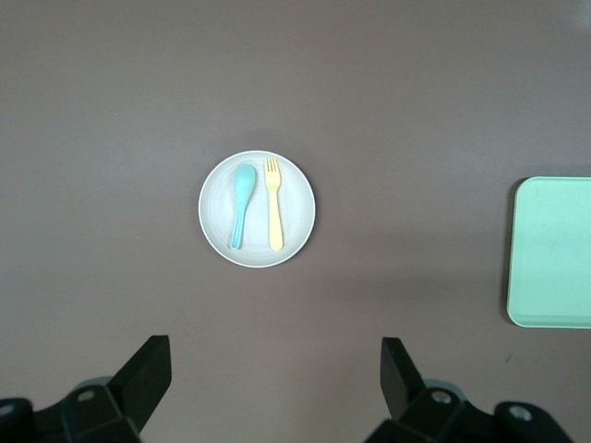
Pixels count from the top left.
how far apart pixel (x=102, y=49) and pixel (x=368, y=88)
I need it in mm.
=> 455 millimeters
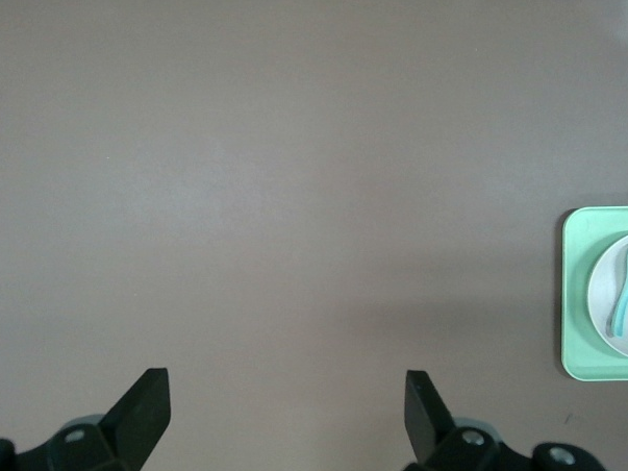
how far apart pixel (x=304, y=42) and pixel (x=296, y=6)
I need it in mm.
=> 54 millimeters
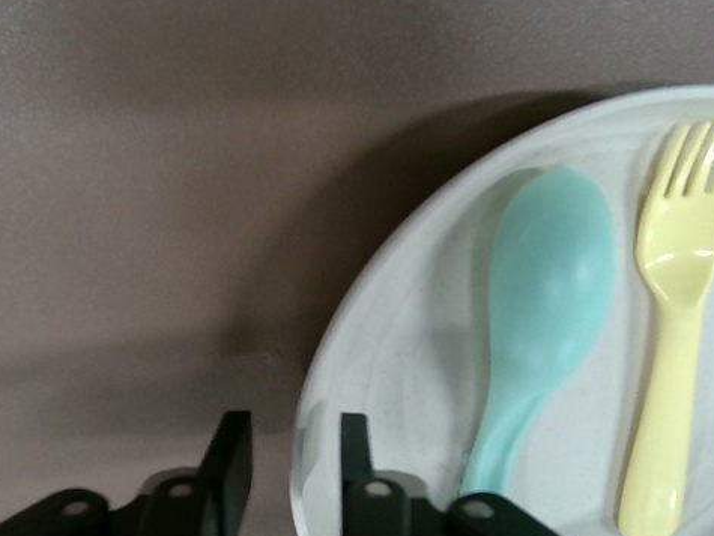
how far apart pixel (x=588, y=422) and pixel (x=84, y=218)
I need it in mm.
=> 167 millimeters
